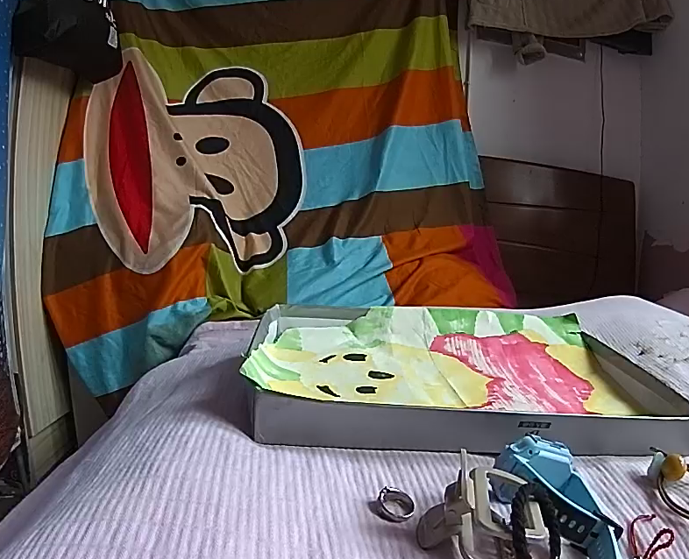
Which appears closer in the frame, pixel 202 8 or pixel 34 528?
pixel 34 528

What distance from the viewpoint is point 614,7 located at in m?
1.676

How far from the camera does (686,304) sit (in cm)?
119.6

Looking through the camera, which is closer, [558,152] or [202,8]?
[202,8]

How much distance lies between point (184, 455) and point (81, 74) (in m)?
1.416

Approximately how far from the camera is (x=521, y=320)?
57.1cm

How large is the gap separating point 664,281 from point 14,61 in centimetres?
205.6

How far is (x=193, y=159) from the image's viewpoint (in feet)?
4.886

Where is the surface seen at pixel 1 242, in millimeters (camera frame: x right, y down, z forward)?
(-741, -126, 1014)

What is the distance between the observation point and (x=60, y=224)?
1.315 meters

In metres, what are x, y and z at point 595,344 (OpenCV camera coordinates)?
(0.271, 0.059, 0.537)

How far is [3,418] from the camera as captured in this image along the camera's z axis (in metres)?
1.003

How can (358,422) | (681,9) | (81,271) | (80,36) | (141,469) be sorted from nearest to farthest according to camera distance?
(141,469) < (358,422) < (80,36) < (81,271) < (681,9)

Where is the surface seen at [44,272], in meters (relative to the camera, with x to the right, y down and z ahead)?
(-0.795, -0.058, 1.292)

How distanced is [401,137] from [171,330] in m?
0.887

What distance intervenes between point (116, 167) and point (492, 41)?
1.346 meters

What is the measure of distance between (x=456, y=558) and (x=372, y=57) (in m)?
1.727

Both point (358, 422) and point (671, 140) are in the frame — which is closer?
point (358, 422)

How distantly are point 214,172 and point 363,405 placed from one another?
133.2 centimetres

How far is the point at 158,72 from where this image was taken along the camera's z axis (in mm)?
1509

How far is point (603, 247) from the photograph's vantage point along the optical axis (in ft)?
5.924

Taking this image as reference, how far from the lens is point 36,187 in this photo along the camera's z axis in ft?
4.094

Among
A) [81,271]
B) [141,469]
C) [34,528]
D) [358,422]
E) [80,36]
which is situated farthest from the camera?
[81,271]
